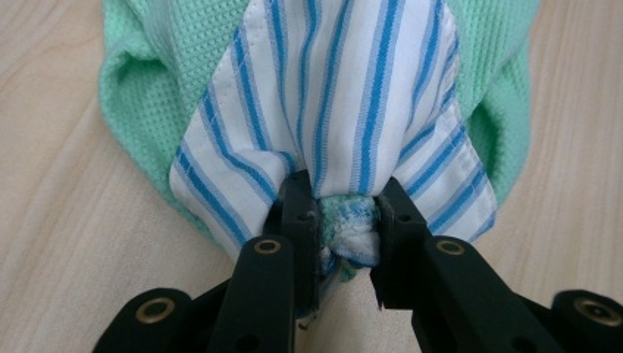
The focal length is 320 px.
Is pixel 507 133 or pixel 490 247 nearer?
pixel 507 133

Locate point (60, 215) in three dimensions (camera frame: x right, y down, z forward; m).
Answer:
(-0.085, 0.013, 0.107)

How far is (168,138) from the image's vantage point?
96mm

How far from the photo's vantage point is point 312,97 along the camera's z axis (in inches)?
3.21

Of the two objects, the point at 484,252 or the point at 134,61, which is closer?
the point at 134,61

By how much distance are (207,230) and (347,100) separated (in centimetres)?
5.9

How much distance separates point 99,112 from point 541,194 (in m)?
0.18

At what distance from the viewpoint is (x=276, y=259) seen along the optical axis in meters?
0.07

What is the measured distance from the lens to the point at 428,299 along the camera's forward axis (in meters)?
0.07

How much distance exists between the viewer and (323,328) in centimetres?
10.9

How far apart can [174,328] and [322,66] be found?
0.06 metres

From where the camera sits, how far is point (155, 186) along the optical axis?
0.11m

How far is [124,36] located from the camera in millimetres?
100

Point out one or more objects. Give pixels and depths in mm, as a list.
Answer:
- striped cloth (346, 88): 76 mm

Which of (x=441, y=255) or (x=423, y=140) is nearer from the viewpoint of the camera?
(x=441, y=255)

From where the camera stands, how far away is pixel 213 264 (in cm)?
10.7

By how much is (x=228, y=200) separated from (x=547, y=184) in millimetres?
129

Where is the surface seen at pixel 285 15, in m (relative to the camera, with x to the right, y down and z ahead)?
(-0.007, -0.044, 0.086)
